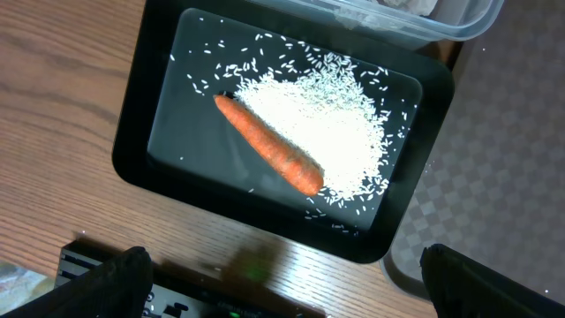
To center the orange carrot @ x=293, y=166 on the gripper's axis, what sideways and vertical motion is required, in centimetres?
0.9 centimetres to the right, 5.1 centimetres down.
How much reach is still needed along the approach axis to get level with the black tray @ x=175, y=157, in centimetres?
20.2 centimetres.
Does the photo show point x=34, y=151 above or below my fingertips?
Above.
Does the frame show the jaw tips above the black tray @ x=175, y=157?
No.
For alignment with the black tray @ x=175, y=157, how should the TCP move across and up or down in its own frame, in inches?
4.5 inches to the left, 2.3 inches down.
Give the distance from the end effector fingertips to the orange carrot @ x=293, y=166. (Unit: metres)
0.175 metres.
